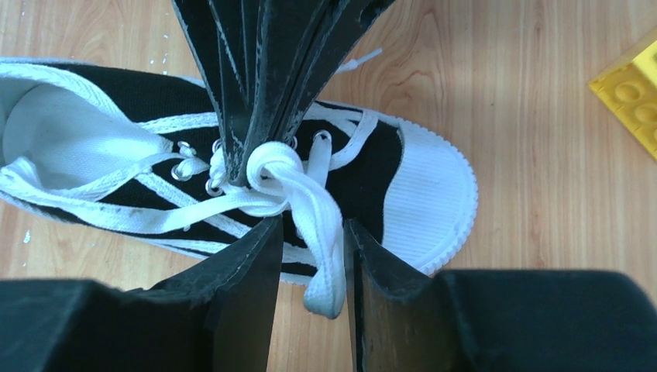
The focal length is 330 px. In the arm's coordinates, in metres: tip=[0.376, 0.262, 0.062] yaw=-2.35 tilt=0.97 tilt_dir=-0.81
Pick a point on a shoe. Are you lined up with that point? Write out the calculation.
Shoe: pixel (94, 127)
Where the gripper would land, going straight down: (311, 224)
Gap right in the image ≈ -0.108 m
Gap up in the image ≈ 0.048 m
Image right, in the arm's axes = (cos(yaw), sin(yaw)) = (cos(-2.35), sin(-2.35)) = (-0.703, -0.711)
Image up, in the arm's axes = (-sin(yaw), cos(yaw)) = (0.711, -0.703)
Move = gap right × image right + gap up × image up = -0.108 × (-0.703, -0.711) + 0.048 × (0.711, -0.703) = (0.110, 0.043) m
Goal = tip + move = (0.376, 0.262) + (0.110, 0.043) = (0.486, 0.305) m
Length of the move = √(0.110² + 0.043²) = 0.118 m
Lined up (within 0.02 m)? 0.118 ≥ 0.02, so no
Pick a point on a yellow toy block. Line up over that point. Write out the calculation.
Yellow toy block: pixel (624, 85)
Where the gripper would land, going straight down: (311, 224)
Gap right in the image ≈ 0.175 m
Gap up in the image ≈ 0.076 m
Image right, in the arm's axes = (cos(yaw), sin(yaw)) = (cos(-2.35), sin(-2.35)) = (-0.703, -0.711)
Image up, in the arm's axes = (-sin(yaw), cos(yaw)) = (0.711, -0.703)
Move = gap right × image right + gap up × image up = 0.175 × (-0.703, -0.711) + 0.076 × (0.711, -0.703) = (-0.069, -0.178) m
Goal = tip + move = (0.376, 0.262) + (-0.069, -0.178) = (0.307, 0.084) m
Length of the move = √((-0.069)² + (-0.178)²) = 0.191 m
Lined up to begin with (within 0.02 m)? 0.191 ≥ 0.02, so no
